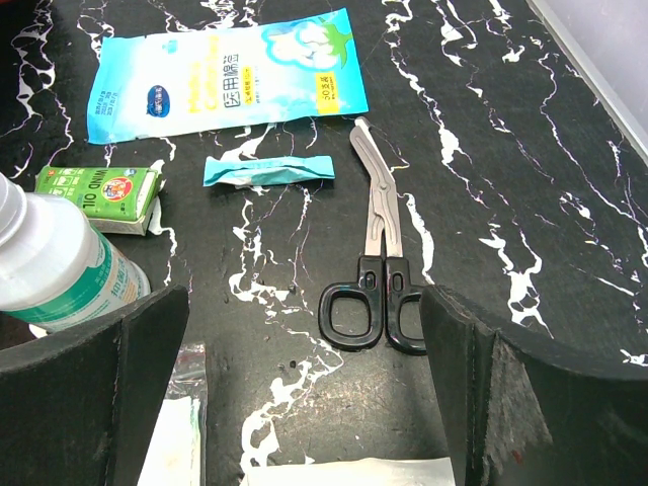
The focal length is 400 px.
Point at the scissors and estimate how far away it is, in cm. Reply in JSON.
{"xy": [383, 286], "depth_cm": 19.8}
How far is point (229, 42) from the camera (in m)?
0.266
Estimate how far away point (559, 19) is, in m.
0.330
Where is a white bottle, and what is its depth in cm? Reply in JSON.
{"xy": [64, 275], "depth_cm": 13.9}
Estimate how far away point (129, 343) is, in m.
0.103
